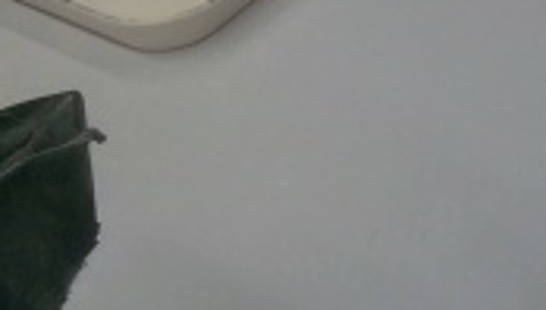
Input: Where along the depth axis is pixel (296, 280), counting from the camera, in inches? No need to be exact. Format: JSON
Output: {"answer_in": 7}
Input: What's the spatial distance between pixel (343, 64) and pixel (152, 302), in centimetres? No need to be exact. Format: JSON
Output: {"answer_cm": 11}
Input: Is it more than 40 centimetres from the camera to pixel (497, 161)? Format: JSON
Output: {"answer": false}
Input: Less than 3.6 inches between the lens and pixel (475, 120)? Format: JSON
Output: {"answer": false}
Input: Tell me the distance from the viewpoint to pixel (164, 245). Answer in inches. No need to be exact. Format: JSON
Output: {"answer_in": 8}
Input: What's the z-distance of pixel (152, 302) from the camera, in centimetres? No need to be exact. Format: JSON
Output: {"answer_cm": 19}
